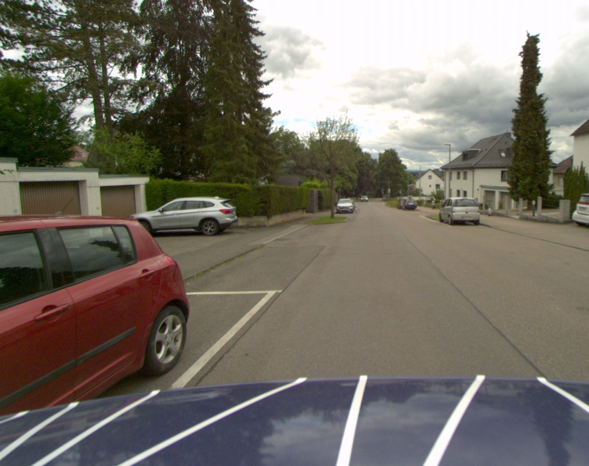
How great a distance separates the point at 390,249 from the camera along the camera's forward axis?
35.3ft

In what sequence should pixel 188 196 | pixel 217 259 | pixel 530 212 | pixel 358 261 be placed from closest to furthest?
pixel 358 261 → pixel 217 259 → pixel 188 196 → pixel 530 212

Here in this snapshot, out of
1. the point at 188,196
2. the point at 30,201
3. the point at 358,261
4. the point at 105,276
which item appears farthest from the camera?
the point at 188,196

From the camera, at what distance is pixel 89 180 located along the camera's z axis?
14.9 m

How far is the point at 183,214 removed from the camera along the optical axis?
15.5m

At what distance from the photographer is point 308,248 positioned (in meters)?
12.1

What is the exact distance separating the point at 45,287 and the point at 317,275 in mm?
5528

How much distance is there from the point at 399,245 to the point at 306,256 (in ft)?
11.1

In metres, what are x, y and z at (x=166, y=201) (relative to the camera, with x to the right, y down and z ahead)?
(-6.01, -1.62, 18.59)

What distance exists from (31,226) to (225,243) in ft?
19.1

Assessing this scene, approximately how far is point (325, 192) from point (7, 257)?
126 ft

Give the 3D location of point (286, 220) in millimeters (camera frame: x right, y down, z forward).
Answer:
(-315, -827, 23722)

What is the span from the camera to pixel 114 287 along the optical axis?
11.1ft

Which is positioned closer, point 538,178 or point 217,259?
point 217,259

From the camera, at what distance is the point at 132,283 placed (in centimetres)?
331

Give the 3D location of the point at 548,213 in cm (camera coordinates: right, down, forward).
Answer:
(1643, -113, 1969)

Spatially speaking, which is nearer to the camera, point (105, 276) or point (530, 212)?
point (105, 276)

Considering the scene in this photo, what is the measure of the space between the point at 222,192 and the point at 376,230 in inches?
321

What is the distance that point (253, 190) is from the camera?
2105cm

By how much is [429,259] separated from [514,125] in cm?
2039

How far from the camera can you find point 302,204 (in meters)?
26.7

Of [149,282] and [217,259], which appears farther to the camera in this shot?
[217,259]

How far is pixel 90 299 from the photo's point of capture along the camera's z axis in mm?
2805
